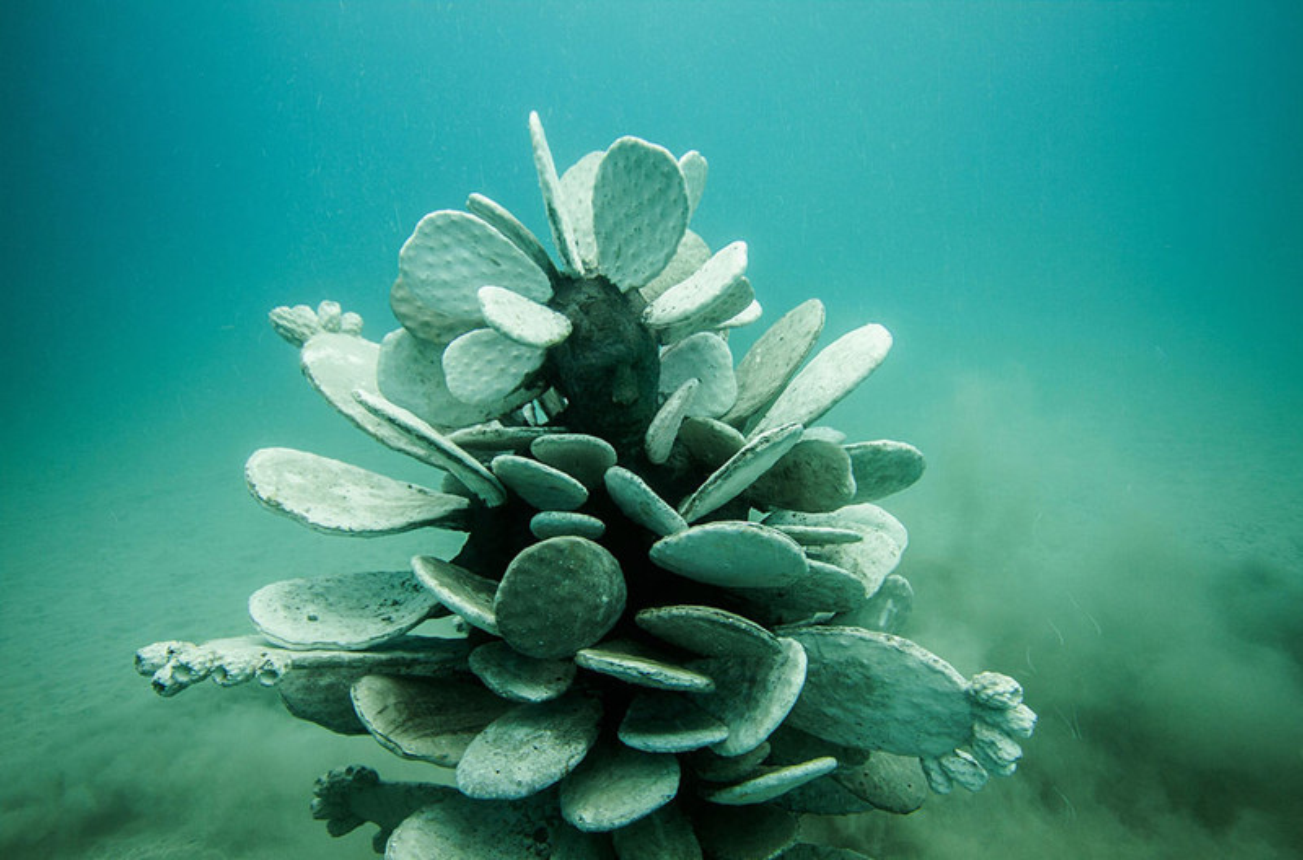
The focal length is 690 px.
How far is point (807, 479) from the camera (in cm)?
138.3
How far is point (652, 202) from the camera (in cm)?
130.7
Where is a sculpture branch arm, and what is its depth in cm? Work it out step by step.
Position in the image: (279, 662)
Edges: (136, 665), (465, 655)
Apparent span = sqrt((465 - 136)^2 + (665 - 655)^2) = 329 px
Real span: about 54.3 cm
Distance from the camera = focal length * real span / apparent span = 690 * 54.3 / 329 = 113.9 cm
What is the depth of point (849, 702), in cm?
125.2
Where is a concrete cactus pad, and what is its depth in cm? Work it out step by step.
Position in the image: (346, 495)
Edges: (245, 474), (465, 520)
Apparent span = sqrt((465 - 245)^2 + (520 - 474)^2) = 225 px
Real span: about 43.9 cm
Distance from the camera = focal length * real span / apparent span = 690 * 43.9 / 225 = 134.6 cm
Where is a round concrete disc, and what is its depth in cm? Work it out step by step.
Position in the image: (531, 737)
Edges: (458, 787), (600, 709)
Apparent span = sqrt((600 - 458)^2 + (787 - 709)^2) = 162 px
Real span: about 25.2 cm
Distance from the camera = focal length * real span / apparent span = 690 * 25.2 / 162 = 107.3 cm
